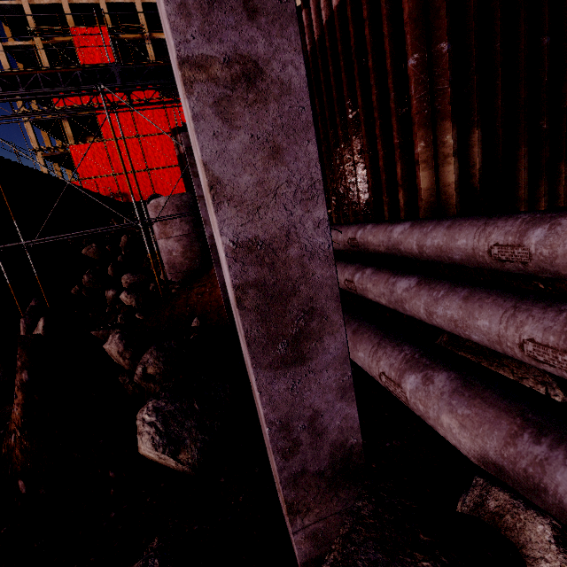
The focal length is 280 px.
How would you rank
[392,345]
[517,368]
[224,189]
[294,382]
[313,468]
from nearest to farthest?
1. [224,189]
2. [294,382]
3. [313,468]
4. [392,345]
5. [517,368]

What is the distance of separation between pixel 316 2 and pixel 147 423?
9057 mm

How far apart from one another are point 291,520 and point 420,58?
5973 millimetres

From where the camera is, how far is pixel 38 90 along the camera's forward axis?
7.91 m

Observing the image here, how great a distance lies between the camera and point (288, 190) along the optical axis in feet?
4.84

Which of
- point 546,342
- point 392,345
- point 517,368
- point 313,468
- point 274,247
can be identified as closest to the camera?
point 274,247

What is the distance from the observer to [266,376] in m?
1.62

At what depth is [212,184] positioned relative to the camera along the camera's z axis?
1.37 metres

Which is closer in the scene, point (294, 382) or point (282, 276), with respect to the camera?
point (282, 276)

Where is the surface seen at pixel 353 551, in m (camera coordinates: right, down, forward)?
(0.32, 1.23, 1.30)

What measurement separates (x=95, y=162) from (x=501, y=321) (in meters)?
43.5

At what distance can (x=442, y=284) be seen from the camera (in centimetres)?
343

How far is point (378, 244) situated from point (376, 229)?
296 millimetres

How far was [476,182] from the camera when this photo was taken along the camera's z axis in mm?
4770

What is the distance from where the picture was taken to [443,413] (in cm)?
220

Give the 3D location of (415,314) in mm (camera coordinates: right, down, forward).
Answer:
(1781, 411, 3812)

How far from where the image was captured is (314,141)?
4.82ft

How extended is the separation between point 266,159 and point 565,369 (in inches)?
109

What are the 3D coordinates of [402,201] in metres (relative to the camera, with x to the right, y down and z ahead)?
(2.27, -1.56, 5.39)

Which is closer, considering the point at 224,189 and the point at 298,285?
the point at 224,189

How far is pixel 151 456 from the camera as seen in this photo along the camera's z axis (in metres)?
2.91

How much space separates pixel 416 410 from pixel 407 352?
517 mm

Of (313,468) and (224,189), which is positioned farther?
(313,468)
